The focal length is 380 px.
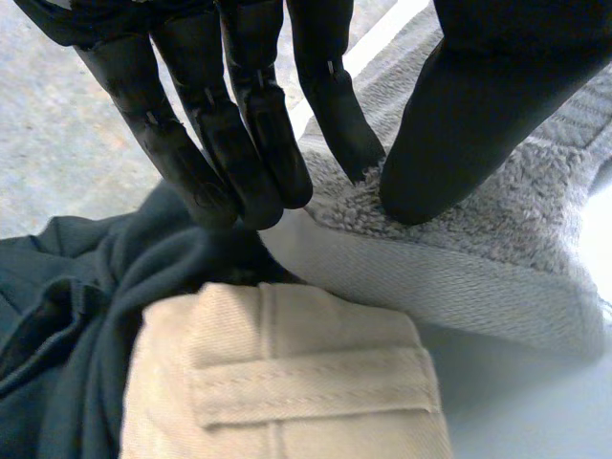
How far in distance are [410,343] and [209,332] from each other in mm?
47

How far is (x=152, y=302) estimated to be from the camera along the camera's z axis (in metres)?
0.137

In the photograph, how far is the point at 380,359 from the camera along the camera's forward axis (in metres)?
0.082

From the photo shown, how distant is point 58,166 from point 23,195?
5.8cm

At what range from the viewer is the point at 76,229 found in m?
0.336

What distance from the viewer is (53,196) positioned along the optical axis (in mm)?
491

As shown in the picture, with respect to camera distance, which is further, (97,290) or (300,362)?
(97,290)

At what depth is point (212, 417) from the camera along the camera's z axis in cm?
8.4

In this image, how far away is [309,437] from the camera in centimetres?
7.9

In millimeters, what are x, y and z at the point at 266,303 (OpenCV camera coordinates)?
(-10, 17, 90)

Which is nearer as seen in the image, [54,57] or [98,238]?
[98,238]

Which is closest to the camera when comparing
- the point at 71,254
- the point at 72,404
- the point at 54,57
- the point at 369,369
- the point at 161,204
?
the point at 369,369

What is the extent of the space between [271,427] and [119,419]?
7.2cm

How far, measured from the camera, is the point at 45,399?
0.150 metres

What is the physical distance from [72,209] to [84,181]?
4.3 centimetres

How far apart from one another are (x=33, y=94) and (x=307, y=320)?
53.0 centimetres

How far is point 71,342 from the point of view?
0.538 ft

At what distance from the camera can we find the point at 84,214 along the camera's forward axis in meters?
0.509

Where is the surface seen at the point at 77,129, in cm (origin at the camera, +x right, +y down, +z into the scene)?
(-29.6, -13.3, 48.1)

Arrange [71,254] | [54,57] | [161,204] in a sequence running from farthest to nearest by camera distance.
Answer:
[54,57] → [71,254] → [161,204]

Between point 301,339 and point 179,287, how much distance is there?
0.073 meters

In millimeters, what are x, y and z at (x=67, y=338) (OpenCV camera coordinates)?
(-105, 46, 163)

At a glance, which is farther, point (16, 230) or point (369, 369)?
point (16, 230)
